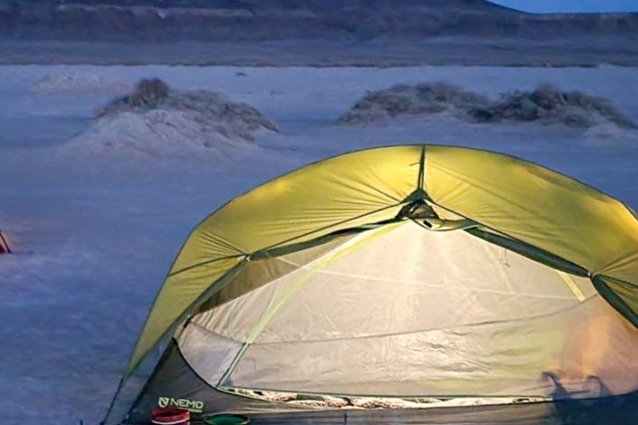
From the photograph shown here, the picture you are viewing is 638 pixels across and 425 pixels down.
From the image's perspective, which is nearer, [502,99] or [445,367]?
[445,367]

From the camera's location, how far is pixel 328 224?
274 inches

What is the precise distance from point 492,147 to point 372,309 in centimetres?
1467

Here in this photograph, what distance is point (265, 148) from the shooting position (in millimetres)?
21914

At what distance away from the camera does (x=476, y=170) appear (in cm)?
718

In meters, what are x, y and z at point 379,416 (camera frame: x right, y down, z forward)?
(0.34, 1.14, 6.78)

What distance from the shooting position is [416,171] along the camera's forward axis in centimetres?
715

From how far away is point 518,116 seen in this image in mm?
28052

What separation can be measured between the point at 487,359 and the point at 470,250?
117cm

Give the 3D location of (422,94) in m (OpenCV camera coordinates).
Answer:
(2.71, -3.09, 31.16)

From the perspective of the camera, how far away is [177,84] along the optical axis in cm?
4739

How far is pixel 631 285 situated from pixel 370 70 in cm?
5410

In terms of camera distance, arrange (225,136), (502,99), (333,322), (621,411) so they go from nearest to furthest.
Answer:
(621,411) < (333,322) < (225,136) < (502,99)

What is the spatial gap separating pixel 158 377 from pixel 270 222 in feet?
3.64

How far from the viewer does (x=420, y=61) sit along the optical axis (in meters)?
76.8

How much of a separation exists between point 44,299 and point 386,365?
3.55m

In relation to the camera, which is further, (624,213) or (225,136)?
(225,136)

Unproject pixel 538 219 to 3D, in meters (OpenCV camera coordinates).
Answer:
(1.26, 0.04, 6.85)

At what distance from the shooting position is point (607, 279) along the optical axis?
660cm

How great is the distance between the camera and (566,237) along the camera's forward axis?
22.1ft

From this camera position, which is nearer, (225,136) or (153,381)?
(153,381)

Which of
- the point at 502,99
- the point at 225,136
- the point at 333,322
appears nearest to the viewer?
the point at 333,322

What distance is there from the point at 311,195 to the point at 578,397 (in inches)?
76.7
